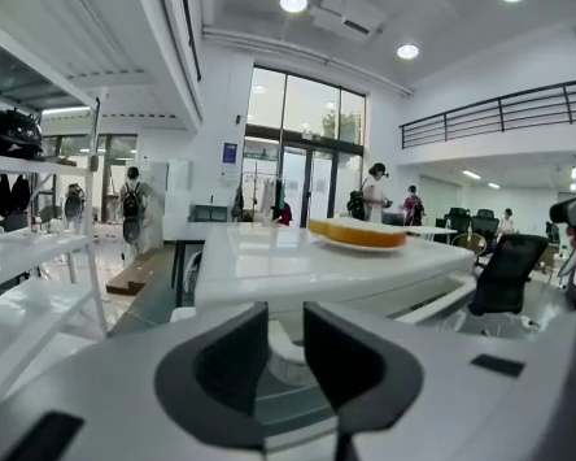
Q1. What distance separates the spot at (x=169, y=224) from the camera?
A1. 343 centimetres.

Q2. What's the camera depth reading for the spot at (x=344, y=98)?
A2. 472 centimetres.

Q3. Range to the spot at (x=117, y=220)?
A3. 355 centimetres.

Q4. Depth estimate for the oven at (x=301, y=264), please.
A4. 19 centimetres.

Q5. At what distance from the camera does the spot at (x=439, y=282) appear?
A5. 23 centimetres.

Q6. Along the viewing direction, how far away is the spot at (x=395, y=142)?
A6. 518 centimetres.

